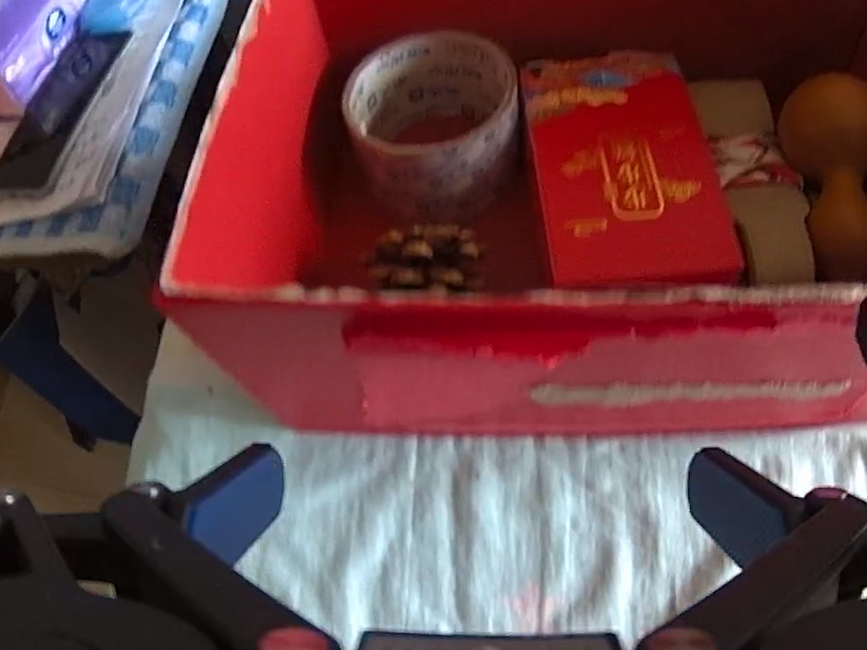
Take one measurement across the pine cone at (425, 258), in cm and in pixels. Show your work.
Physical size ≈ 4.8 cm
Endpoints: (367, 258), (482, 258)
Size in pixels = 482 - 367 = 115 px
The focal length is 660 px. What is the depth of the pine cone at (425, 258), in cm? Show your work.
Distance from the camera = focal length · physical size / size in pixels = 660 · 4.8 / 115 = 27.5 cm
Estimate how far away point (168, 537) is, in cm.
7.6
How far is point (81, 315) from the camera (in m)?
0.765
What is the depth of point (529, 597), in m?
0.242
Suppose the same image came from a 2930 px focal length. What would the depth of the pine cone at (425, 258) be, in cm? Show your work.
Distance from the camera = focal length · physical size / size in pixels = 2930 · 4.8 / 115 = 122.3 cm
